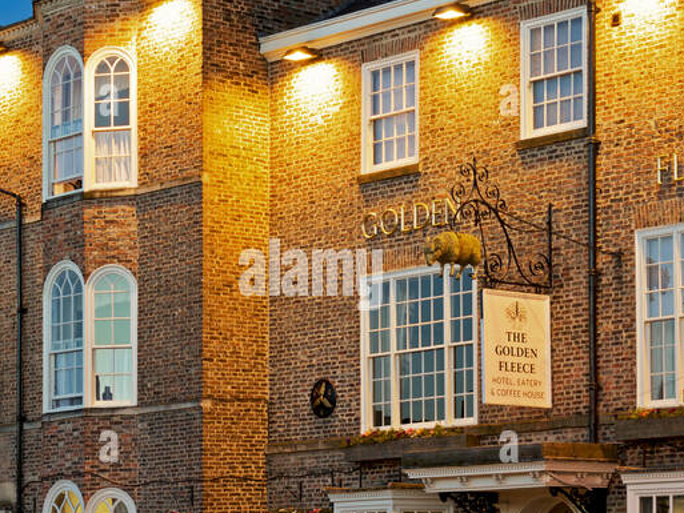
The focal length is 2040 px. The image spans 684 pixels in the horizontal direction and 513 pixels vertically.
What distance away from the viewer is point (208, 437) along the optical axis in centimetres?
3009

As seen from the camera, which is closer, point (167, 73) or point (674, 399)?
point (674, 399)

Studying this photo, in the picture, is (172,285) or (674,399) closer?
(674,399)

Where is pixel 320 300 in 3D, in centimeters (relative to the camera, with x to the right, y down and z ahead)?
(-32, 66, 3040)

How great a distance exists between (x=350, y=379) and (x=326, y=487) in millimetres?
1635

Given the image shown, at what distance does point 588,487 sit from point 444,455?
211 centimetres

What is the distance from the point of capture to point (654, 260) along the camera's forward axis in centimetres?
2603

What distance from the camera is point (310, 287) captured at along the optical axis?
3069cm

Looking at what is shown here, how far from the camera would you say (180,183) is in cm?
3091

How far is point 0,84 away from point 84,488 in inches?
287

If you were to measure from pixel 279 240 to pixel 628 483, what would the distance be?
8.02m

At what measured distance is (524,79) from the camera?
91.6 ft

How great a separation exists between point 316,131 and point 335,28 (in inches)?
62.5

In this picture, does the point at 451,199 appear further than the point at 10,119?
No

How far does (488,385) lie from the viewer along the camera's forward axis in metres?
25.3

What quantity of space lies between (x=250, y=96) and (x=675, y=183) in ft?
26.4

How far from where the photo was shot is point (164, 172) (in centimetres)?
3122

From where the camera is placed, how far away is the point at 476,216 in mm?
28028

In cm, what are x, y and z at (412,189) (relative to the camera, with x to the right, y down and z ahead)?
(101, -95, 2930)

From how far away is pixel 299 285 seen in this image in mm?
30891

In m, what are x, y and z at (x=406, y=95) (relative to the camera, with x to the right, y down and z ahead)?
(0.93, -2.33, 29.69)
